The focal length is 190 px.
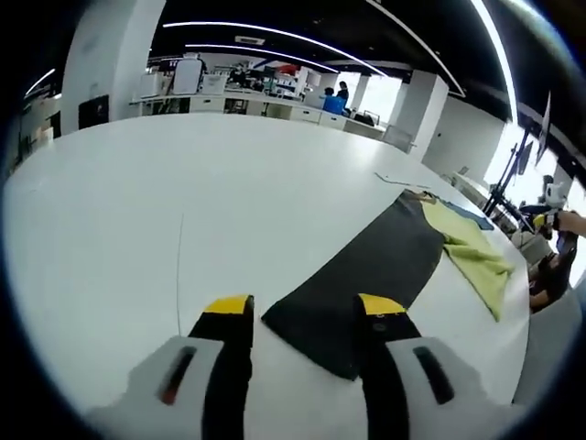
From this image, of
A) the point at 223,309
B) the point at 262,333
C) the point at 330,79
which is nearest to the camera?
the point at 223,309

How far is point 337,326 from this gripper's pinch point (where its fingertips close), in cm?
5.0

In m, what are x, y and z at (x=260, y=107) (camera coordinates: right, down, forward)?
(-0.951, -2.466, 3.867)

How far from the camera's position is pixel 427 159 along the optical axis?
4.191 meters

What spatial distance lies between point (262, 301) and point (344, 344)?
0.241 feet

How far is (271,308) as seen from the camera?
0.137 metres

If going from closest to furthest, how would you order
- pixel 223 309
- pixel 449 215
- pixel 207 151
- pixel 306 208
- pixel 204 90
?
pixel 223 309
pixel 306 208
pixel 207 151
pixel 449 215
pixel 204 90

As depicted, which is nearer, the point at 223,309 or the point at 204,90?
the point at 223,309

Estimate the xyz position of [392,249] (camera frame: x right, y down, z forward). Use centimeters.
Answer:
(12.0, 4.5, 23.4)

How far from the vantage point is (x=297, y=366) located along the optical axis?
103mm

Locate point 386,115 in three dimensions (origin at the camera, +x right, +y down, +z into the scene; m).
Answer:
(2.482, -2.909, 4.722)

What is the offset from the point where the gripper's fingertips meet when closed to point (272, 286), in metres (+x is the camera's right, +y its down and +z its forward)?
(-0.022, 0.009, 0.029)

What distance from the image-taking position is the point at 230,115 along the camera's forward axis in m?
0.692

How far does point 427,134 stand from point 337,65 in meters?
4.574

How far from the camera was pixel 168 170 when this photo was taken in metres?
0.253

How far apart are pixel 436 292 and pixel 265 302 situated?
20.5cm

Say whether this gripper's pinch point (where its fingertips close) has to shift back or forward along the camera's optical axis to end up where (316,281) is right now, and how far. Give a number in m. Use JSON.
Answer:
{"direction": "forward", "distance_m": 0.044}

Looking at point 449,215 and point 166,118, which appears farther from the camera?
point 166,118

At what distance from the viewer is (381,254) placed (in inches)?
8.70

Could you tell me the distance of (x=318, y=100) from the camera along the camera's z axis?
2422mm

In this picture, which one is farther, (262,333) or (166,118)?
(166,118)

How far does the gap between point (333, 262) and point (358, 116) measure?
2893 millimetres

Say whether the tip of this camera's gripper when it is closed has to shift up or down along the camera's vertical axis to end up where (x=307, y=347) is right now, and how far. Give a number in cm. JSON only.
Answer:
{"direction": "down", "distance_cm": 4.5}

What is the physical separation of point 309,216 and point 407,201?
274mm

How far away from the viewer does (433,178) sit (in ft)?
2.529

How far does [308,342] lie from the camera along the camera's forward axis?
0.391ft

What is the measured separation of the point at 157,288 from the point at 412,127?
462.4 cm
